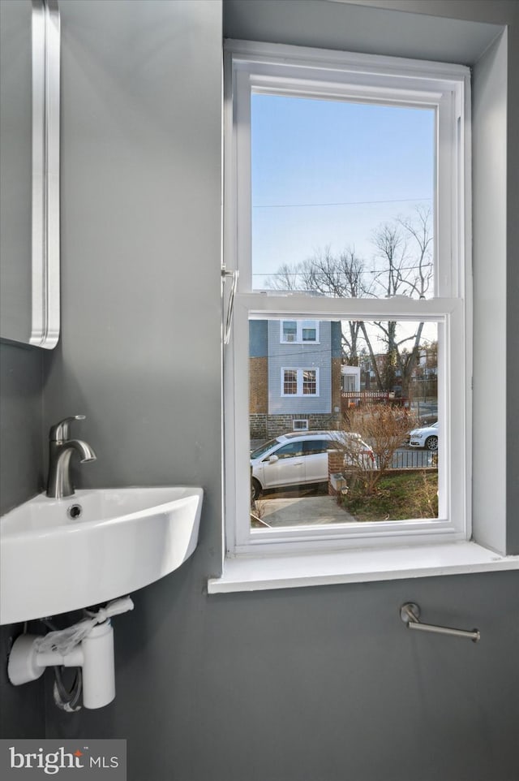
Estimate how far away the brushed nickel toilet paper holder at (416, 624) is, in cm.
112.3
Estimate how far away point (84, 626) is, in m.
0.907
